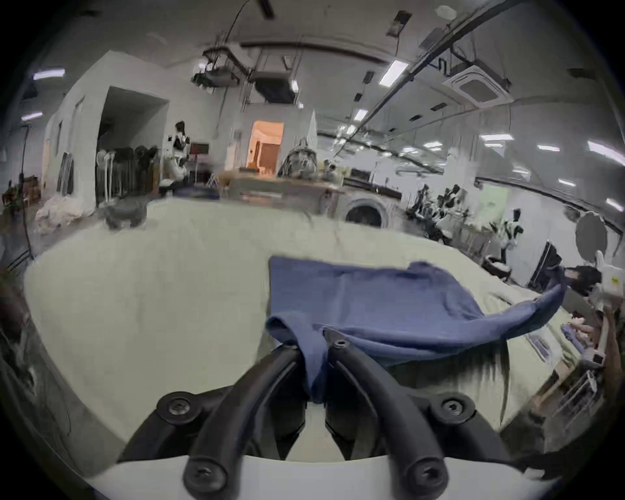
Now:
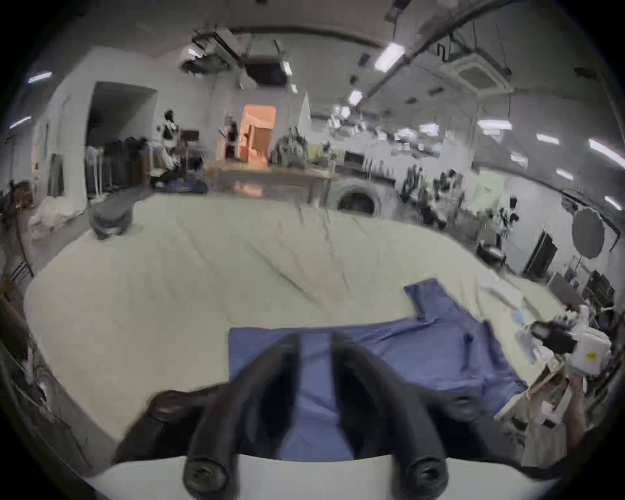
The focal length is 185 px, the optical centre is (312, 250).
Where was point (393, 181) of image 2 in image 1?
[399, 196]
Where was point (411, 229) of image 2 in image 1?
[418, 240]
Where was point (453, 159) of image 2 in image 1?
[457, 175]
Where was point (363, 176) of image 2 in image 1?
[370, 190]
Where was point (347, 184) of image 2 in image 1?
[355, 198]
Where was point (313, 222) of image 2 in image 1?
[323, 229]
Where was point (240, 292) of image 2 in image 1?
[251, 289]
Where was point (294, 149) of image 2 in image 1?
[304, 161]
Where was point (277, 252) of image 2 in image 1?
[287, 255]
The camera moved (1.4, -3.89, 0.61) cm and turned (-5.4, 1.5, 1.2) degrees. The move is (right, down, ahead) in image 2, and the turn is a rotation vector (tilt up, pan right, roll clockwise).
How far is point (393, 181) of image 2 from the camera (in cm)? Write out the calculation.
Match in image 1: (399, 196)
Lens distortion: too large to triangulate
Estimated depth ≈ 149.1 cm
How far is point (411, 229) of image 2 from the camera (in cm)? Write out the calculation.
Match in image 1: (418, 240)
Lens distortion: too large to triangulate
Estimated depth ≈ 105.3 cm
